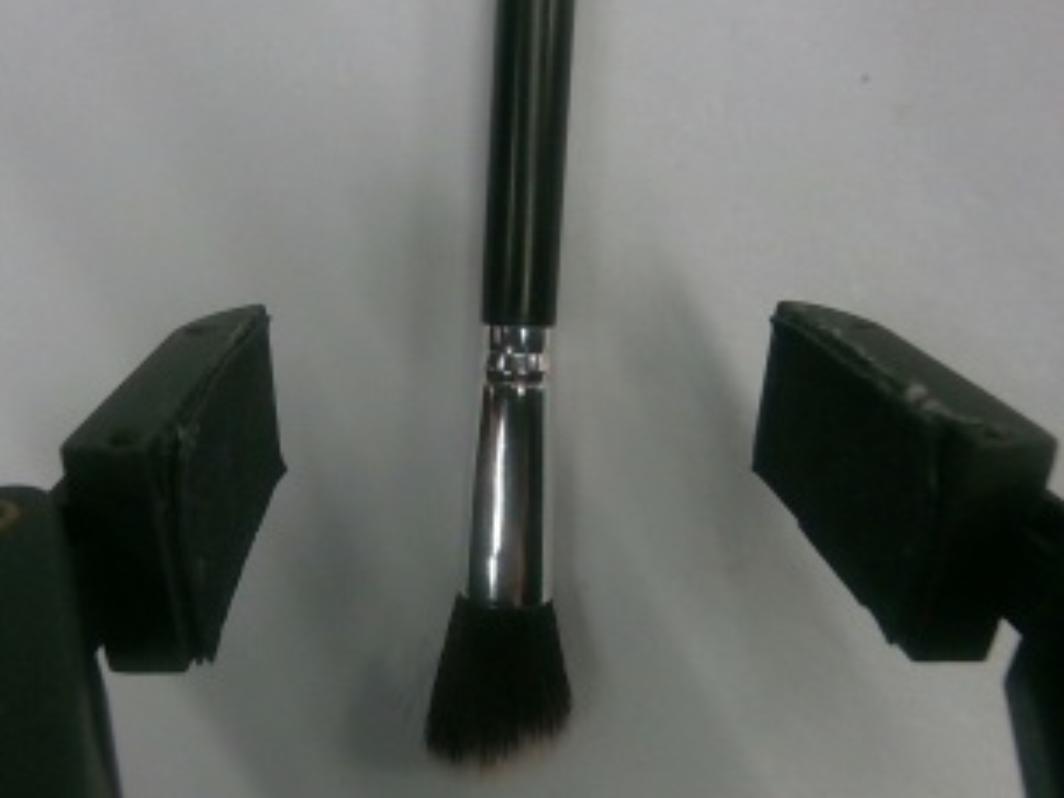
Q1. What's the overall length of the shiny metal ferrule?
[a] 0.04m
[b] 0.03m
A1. a

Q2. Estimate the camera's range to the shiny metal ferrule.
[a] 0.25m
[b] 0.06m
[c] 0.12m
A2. c

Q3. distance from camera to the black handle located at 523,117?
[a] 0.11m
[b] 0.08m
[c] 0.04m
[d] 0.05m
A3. a

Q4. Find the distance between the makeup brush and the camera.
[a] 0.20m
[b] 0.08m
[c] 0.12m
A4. c

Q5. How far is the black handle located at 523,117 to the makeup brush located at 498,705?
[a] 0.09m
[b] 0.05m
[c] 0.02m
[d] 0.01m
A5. a

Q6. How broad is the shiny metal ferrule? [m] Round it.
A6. 0.01m

